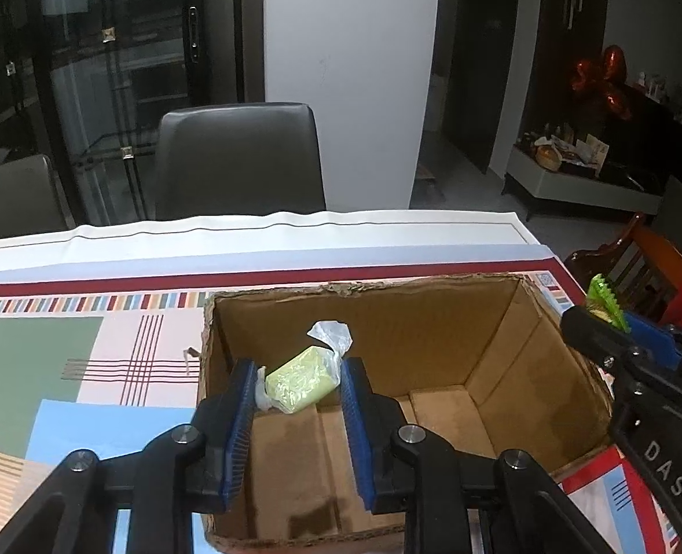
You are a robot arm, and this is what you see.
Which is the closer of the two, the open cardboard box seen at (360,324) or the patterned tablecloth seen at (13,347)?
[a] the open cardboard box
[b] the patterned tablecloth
[a]
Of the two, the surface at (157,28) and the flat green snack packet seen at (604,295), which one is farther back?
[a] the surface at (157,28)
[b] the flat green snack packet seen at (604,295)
[a]
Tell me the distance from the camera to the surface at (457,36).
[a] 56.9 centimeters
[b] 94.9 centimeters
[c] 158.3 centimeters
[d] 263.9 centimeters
[d]
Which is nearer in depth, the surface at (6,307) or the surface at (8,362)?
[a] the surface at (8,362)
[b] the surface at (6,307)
[a]
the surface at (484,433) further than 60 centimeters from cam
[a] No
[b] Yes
[a]
